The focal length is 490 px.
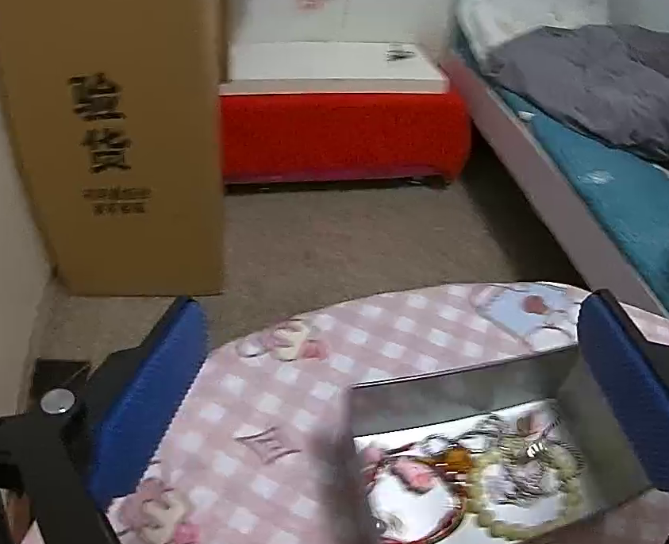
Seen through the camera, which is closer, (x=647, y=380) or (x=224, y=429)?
(x=647, y=380)

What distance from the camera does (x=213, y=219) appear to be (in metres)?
1.098

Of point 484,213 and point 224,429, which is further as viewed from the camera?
point 484,213

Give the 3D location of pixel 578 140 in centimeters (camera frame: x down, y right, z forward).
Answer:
(-31.1, 60.8, 108.2)

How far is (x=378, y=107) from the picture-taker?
1.319 meters

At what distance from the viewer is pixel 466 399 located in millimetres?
259

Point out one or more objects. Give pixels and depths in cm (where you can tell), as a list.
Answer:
- pale bead bracelet (509,515)
- silver metal tin (454,388): 24.4 cm

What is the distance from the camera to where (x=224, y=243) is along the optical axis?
137.6 cm

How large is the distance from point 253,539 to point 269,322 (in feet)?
3.261

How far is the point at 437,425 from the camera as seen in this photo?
27.7 centimetres

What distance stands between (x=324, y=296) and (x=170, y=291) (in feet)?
1.316

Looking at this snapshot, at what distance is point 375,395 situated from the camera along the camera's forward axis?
0.231m

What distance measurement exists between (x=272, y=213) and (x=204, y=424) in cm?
124.0

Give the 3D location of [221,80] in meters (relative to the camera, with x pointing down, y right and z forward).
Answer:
(-0.508, -0.322, 1.248)

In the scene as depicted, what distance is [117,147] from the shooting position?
0.907 meters

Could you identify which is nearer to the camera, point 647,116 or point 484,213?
point 647,116

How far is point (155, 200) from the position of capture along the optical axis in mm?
1020

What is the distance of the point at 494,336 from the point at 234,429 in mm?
182
